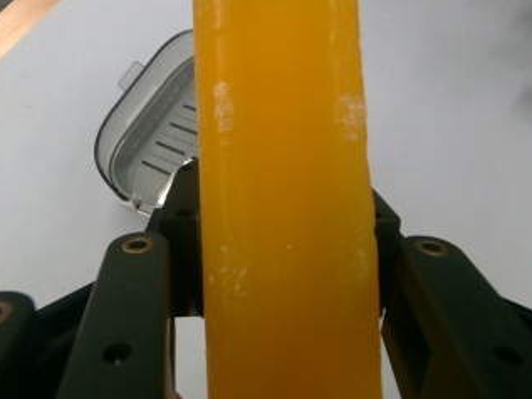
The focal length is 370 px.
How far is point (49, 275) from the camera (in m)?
0.247
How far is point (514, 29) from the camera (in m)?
0.296
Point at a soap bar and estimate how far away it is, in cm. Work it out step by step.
Position in the image: (287, 220)
Opposite edges: (202, 202), (370, 196)
Size in the image = sqrt((370 - 202)^2 + (202 - 196)^2) = 168 px
Actual size ≈ 3.5 cm
Depth = focal length * actual size / size in the image = 370 * 3.5 / 168 = 7.7 cm
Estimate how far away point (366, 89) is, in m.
0.283
